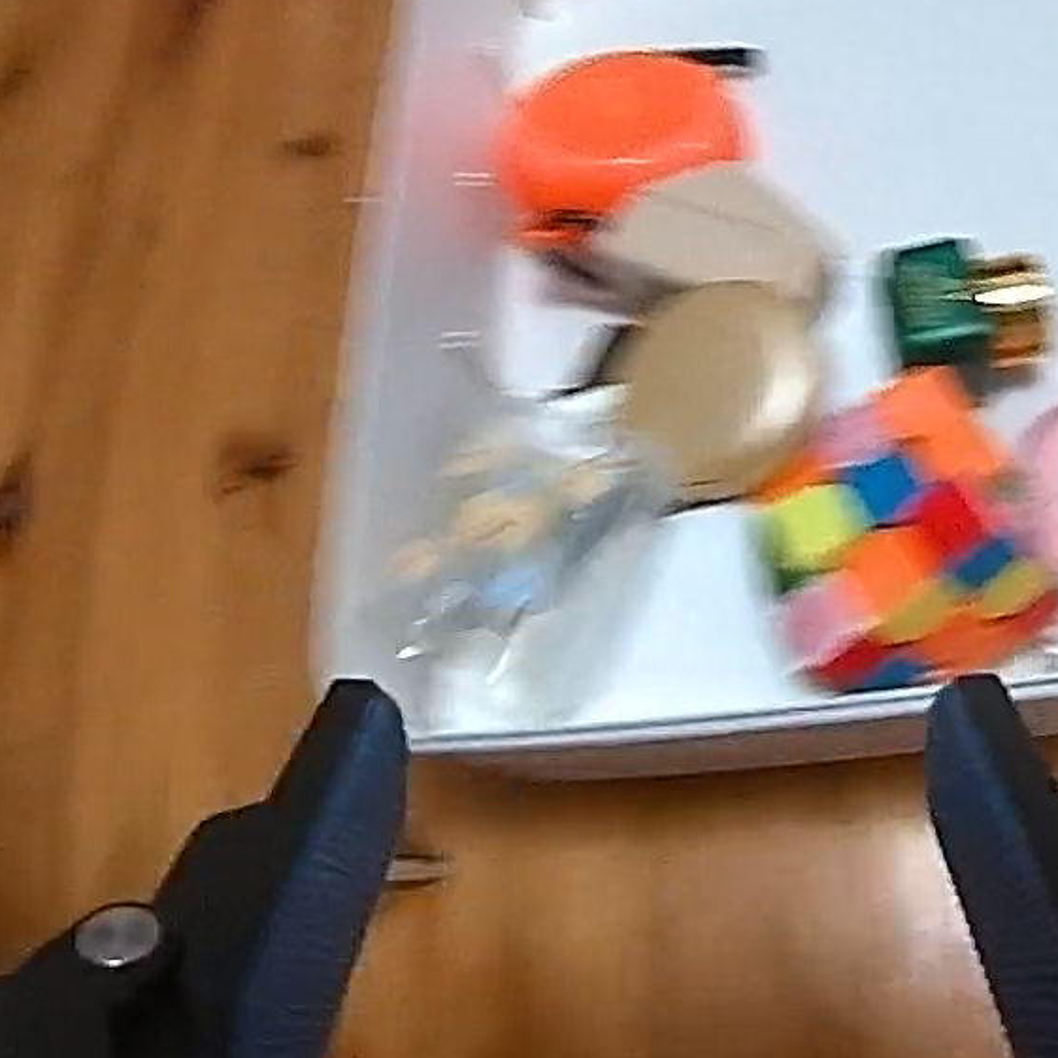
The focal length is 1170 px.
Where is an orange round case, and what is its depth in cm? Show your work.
Position in the image: (632, 136)
Endpoints: (506, 199), (721, 73)
Size in pixels = √((721 - 506)² + (199 - 73)²) = 249 px
Actual size ≈ 7.8 cm
Distance from the camera = focal length × actual size / size in pixels = 1170 × 7.8 / 249 = 36.7 cm
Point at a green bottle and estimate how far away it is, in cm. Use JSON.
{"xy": [966, 297], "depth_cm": 29.9}
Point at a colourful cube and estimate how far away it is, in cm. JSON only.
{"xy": [898, 549], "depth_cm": 24.4}
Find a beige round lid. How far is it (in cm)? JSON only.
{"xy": [717, 381], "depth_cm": 26.4}
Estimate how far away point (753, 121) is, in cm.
39.2
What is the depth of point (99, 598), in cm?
35.5
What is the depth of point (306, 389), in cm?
37.7
